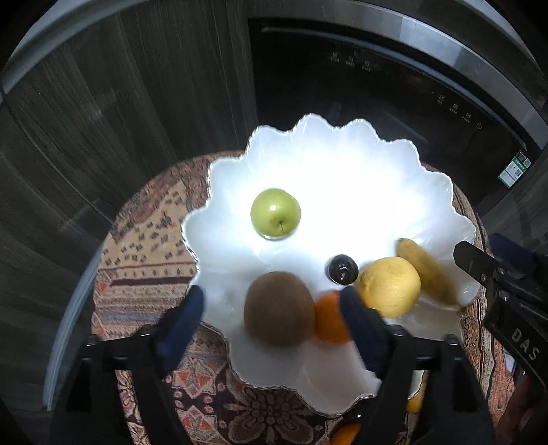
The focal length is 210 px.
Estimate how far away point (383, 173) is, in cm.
21.7
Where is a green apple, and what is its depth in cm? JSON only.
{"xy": [274, 211], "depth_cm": 18.5}
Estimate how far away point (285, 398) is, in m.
0.15
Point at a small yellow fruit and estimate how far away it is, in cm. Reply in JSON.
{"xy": [389, 286], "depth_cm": 14.2}
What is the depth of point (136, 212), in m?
0.25
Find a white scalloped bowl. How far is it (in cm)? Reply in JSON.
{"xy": [364, 192], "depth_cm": 22.8}
